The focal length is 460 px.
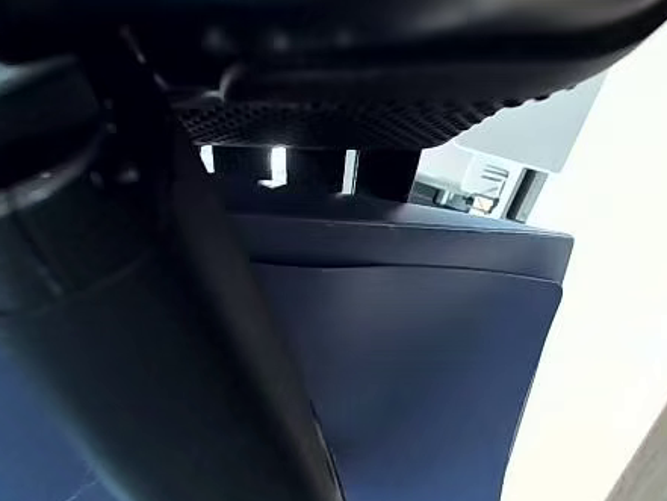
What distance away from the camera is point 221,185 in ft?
0.305

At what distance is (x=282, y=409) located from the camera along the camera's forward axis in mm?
66

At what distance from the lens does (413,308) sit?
10.5cm

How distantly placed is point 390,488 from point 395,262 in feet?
0.186

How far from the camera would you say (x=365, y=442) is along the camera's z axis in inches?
4.12

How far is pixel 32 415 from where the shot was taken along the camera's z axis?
0.068 metres

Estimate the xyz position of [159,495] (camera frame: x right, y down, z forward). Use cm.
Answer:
(-2.5, 3.5, 6.2)

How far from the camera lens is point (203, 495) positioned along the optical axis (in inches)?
2.48

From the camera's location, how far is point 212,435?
0.198ft

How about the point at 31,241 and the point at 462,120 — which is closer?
the point at 31,241

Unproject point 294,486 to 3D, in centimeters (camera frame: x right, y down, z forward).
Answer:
(-0.6, 3.7, 7.0)

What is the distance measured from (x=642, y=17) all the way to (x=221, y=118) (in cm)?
5.4

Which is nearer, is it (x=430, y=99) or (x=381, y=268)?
(x=430, y=99)

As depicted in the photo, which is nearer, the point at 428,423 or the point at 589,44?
the point at 589,44

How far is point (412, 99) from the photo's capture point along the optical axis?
0.212ft

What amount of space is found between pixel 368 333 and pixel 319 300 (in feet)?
0.050

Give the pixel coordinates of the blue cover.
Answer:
[425, 401]
